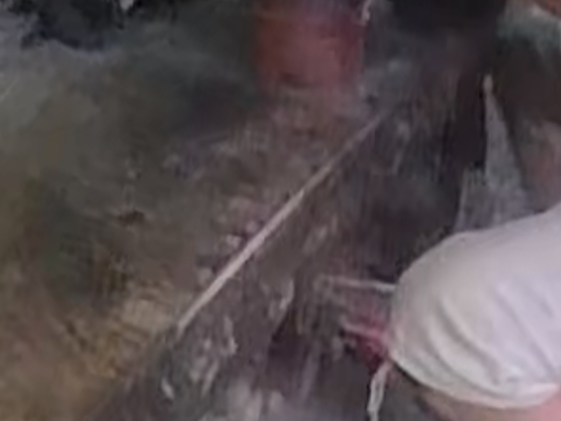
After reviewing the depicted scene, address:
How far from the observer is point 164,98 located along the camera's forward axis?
1202 mm

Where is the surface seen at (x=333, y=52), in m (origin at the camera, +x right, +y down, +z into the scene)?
(0.045, -0.135, 1.284)

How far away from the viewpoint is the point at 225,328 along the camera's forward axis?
3.276 ft

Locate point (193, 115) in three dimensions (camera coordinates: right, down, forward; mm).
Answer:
(-69, -75, 1193)

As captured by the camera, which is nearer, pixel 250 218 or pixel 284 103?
pixel 250 218

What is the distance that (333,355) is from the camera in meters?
1.937

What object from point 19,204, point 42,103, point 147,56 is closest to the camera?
point 19,204

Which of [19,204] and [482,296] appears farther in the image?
[482,296]

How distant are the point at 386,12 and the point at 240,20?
0.227 meters

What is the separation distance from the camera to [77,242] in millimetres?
979

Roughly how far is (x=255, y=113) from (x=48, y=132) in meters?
0.192

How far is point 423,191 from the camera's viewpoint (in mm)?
2048

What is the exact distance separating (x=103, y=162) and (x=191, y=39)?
9.51 inches

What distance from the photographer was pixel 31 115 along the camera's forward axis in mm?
1146

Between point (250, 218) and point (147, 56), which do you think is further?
point (147, 56)

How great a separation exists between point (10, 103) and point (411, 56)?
546mm

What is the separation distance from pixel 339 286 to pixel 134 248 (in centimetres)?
97.2

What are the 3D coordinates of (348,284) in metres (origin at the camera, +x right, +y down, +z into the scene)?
(0.088, 0.095, 1.946)

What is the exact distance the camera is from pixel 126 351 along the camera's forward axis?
86.9 centimetres

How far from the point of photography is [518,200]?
2119 millimetres

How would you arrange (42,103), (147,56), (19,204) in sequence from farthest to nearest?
(147,56), (42,103), (19,204)

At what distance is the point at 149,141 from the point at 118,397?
0.309 meters

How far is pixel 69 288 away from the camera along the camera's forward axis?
3.042ft
